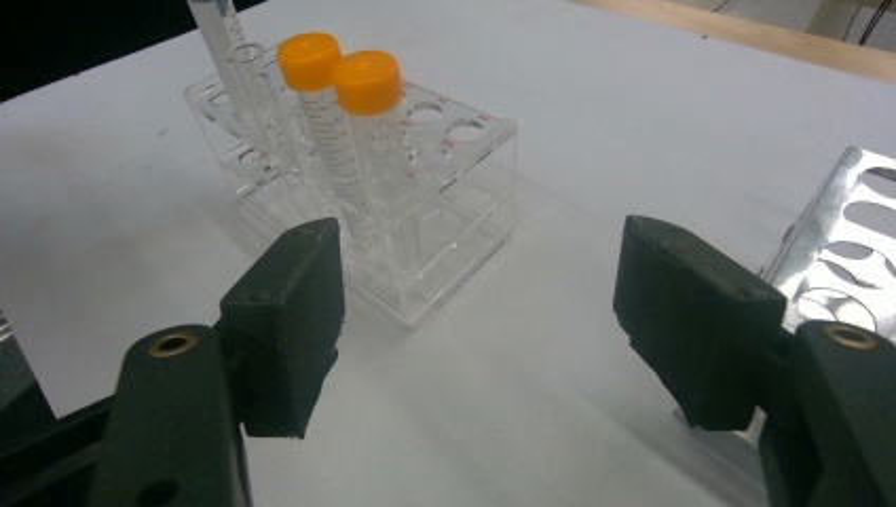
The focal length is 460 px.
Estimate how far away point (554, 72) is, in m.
0.363
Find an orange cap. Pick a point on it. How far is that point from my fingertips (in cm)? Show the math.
Where the fingertips would meet: at (483, 280), depth ≈ 11.2 cm
Orange cap: at (364, 70), depth ≈ 13.7 cm
Forward = object depth - fingertip depth = 13.7 - 11.2 = 2.5 cm
Right of the fingertips ≈ -3.4 cm
Down from the fingertips ≈ -6.1 cm
Straight-line distance = √(forward² + right² + down²) = √(2.5² + (-3.4)² + (-6.1)²) = 7.4 cm
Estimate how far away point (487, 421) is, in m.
0.189
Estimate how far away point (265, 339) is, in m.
0.070
